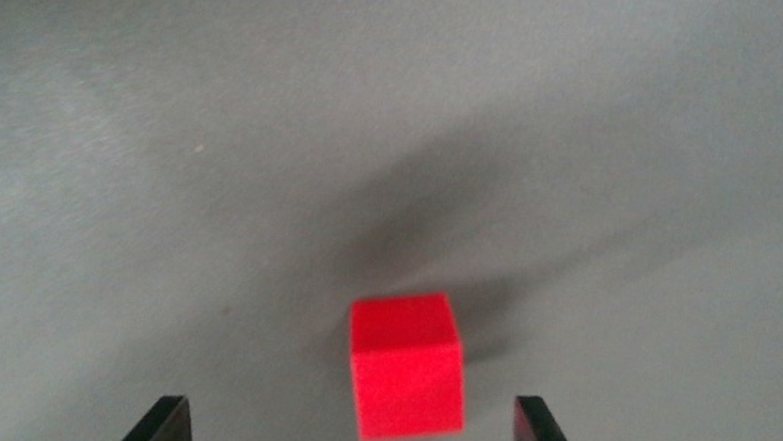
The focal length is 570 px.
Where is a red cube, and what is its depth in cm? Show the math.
Location: (408, 361)
Opposite edges: (401, 298), (413, 436)
Span in pixels = sqrt((413 - 401)^2 + (436 - 298)^2) = 139 px
Physical span: about 4.5 cm
Depth = focal length * physical span / span in pixels = 570 * 4.5 / 139 = 18.5 cm
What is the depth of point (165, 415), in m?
0.137
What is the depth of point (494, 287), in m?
0.202
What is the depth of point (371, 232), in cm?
19.3
